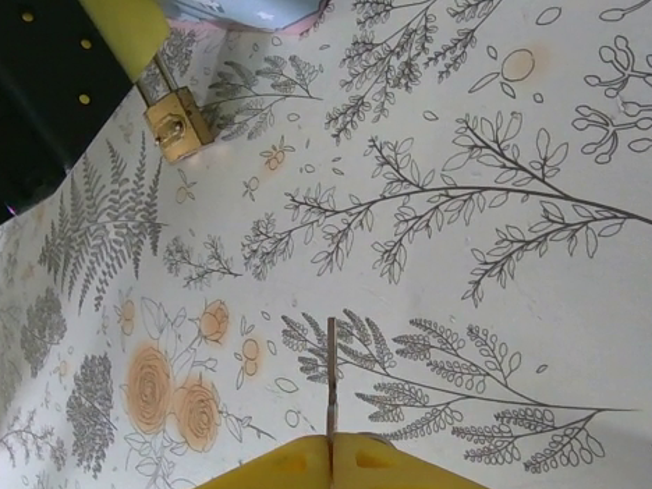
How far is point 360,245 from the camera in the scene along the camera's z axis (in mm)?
174

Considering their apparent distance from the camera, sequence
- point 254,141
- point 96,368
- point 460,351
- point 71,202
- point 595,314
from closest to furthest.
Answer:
point 595,314
point 460,351
point 254,141
point 96,368
point 71,202

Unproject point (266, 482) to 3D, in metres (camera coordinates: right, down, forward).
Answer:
(-0.008, 0.032, 0.073)

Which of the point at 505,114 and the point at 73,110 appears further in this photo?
the point at 73,110

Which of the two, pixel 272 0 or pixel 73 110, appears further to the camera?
pixel 272 0

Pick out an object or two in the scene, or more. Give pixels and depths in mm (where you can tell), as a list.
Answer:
- key (330, 375)
- desk (542, 201): 135 mm
- padlock (176, 126): 229 mm

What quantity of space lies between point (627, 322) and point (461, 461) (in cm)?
5.4

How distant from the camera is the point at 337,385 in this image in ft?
0.562

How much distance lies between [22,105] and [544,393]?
0.551 feet

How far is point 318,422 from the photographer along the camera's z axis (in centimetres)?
17.5

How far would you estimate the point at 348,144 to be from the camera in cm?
18.4

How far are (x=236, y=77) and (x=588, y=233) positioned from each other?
6.39 inches

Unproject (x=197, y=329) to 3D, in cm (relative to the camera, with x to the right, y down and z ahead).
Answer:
(-5.4, 3.6, 22.8)

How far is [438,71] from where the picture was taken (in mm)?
162

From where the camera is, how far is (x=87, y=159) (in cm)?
33.2

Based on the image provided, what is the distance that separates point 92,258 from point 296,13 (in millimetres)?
187

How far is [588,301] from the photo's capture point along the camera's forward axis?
0.124 m

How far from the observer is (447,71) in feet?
0.525
